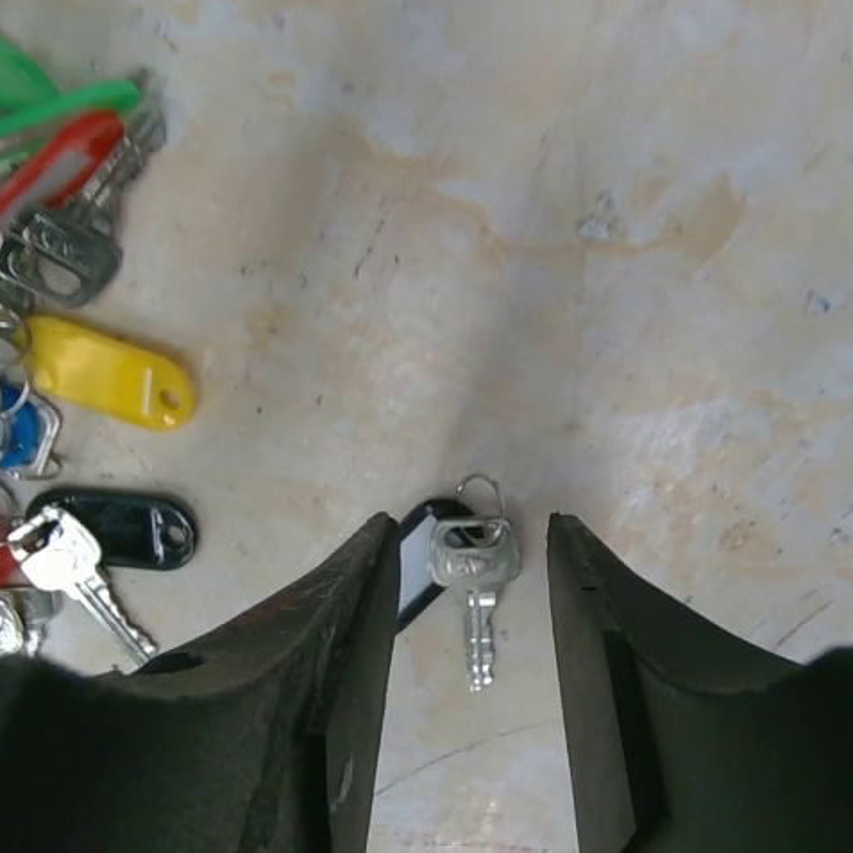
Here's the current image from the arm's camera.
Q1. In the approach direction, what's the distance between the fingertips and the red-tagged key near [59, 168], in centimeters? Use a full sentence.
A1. To be level with the red-tagged key near [59, 168], the gripper must still advance 6.7 cm.

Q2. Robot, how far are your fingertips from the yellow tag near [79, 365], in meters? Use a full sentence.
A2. From the end effector fingertips to the yellow tag near [79, 365] it is 0.114 m.

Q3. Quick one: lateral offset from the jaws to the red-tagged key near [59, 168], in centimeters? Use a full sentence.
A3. Measured sideways from the fingers, the position of the red-tagged key near [59, 168] is 9.6 cm to the left.

